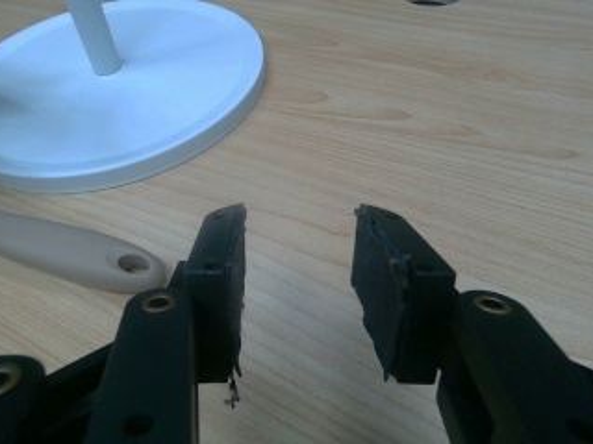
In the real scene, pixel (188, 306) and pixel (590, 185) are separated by 20.9 centimetres, point to point.
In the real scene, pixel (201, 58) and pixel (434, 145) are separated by 15.9 centimetres, point to point.
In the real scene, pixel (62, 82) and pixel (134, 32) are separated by 7.2 centimetres, point to point.
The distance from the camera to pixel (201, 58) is 26.5 centimetres.
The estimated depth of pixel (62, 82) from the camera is 25.3 centimetres.
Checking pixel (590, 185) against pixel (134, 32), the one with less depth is pixel (590, 185).
